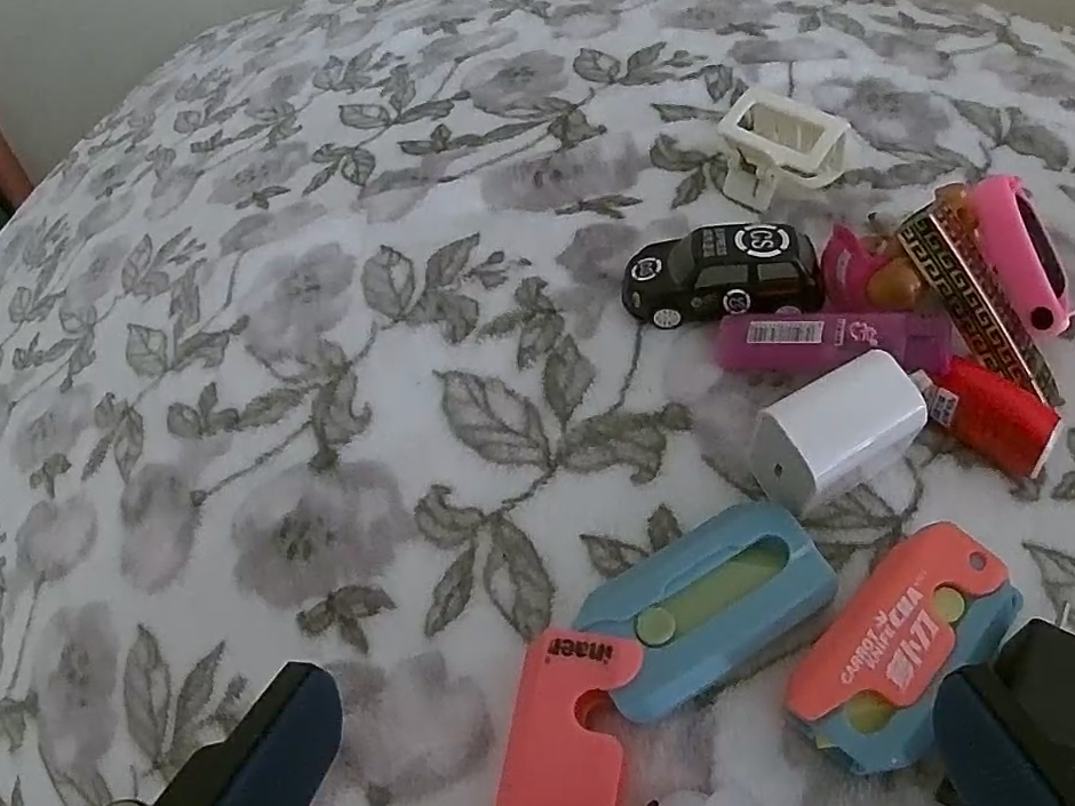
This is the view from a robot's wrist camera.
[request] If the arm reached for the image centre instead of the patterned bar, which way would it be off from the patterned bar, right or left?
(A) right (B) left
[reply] (B) left
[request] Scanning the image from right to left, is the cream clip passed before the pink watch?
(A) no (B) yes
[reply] (A) no
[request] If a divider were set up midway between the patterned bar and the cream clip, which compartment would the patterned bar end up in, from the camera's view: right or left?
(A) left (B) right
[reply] (B) right
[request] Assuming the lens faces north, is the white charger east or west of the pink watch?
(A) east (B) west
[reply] (B) west
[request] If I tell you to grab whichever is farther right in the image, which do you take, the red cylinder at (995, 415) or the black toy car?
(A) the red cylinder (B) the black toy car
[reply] (A) the red cylinder
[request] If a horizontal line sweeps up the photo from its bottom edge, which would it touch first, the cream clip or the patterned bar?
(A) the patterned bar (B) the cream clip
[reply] (A) the patterned bar
